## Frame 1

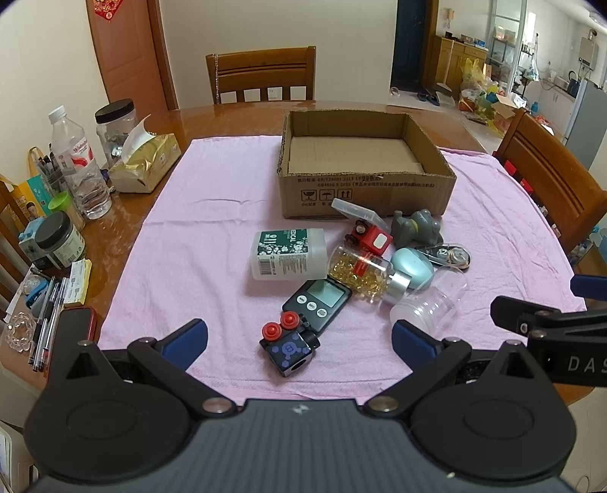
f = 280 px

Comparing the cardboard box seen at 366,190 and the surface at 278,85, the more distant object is the surface at 278,85.
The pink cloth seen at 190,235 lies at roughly 389 millimetres from the camera.
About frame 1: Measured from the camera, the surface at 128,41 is 1197 millimetres away.
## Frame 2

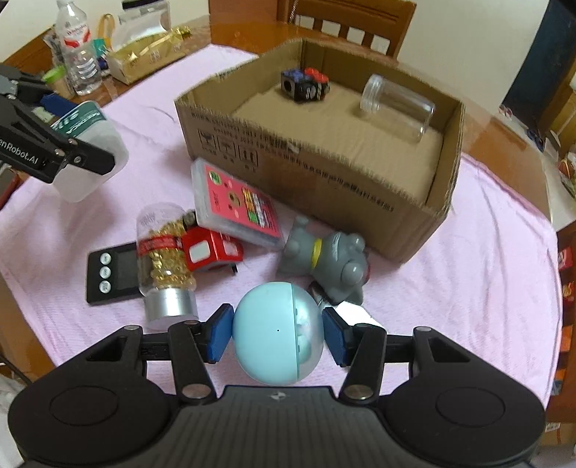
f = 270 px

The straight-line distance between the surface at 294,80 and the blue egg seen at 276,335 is 306 millimetres.
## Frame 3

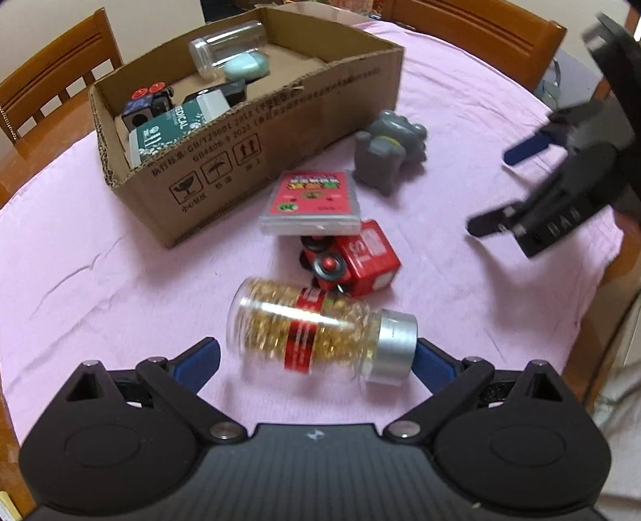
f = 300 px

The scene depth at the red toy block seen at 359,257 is 172 millimetres.
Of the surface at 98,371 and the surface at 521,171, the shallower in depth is the surface at 98,371.
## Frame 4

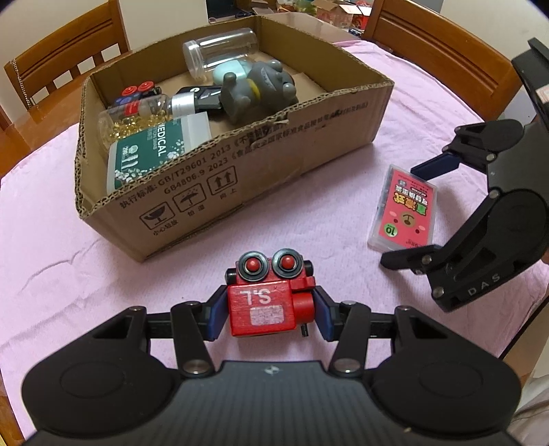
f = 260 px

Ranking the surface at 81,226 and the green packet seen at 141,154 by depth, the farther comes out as the surface at 81,226.
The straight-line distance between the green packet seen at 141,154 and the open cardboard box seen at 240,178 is 75 millimetres.
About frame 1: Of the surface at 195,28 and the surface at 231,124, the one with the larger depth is the surface at 195,28.
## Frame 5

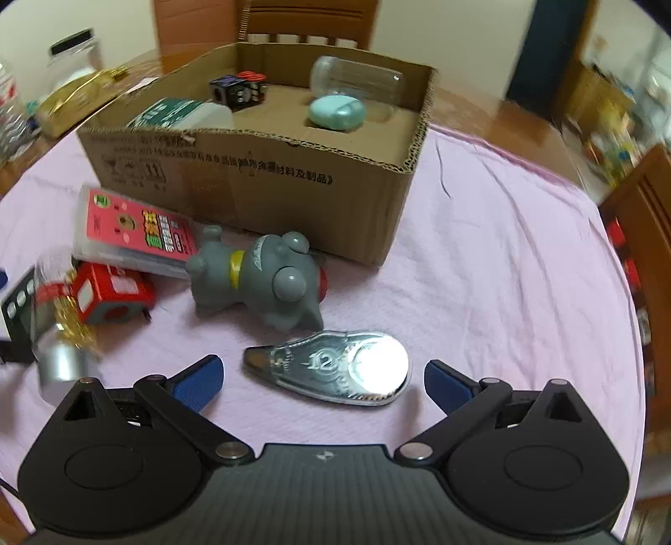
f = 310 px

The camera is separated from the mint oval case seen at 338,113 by 249 millimetres.
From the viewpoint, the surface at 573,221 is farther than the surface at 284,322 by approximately 91 millimetres.
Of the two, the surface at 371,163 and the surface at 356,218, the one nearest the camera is the surface at 371,163.
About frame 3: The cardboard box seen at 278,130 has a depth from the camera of 197 millimetres.
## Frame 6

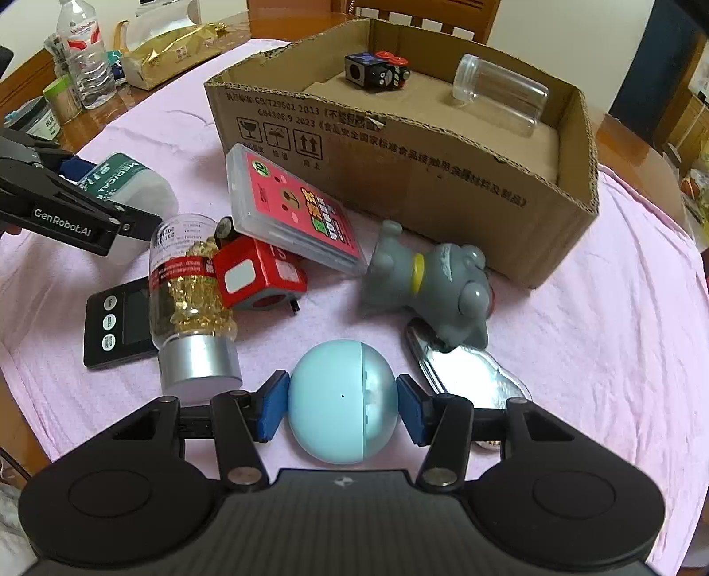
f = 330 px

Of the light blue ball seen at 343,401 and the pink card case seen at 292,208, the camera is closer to the light blue ball.
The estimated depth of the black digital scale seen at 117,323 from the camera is 167 millimetres.
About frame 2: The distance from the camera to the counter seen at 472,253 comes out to 248 millimetres.
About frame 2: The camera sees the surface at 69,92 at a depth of 357 millimetres.
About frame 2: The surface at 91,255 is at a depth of 209 millimetres.
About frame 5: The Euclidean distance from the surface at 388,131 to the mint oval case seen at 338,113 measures 56 millimetres.
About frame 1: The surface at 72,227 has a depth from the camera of 335 millimetres.
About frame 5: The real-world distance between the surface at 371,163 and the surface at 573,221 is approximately 268 millimetres.
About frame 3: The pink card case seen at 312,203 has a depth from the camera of 171 millimetres.
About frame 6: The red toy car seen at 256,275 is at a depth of 140 millimetres.
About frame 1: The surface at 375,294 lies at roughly 304 millimetres from the camera.
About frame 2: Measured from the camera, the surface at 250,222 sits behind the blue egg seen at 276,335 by 87 millimetres.
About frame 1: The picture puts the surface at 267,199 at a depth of 435 millimetres.
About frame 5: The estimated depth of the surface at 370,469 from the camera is 51 millimetres.
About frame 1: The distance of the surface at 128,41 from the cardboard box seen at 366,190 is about 1999 millimetres.
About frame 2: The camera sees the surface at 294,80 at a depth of 309 millimetres.
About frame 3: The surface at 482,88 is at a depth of 312 millimetres.
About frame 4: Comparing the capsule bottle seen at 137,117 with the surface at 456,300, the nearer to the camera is the surface at 456,300.
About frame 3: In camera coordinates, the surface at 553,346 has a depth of 168 millimetres.
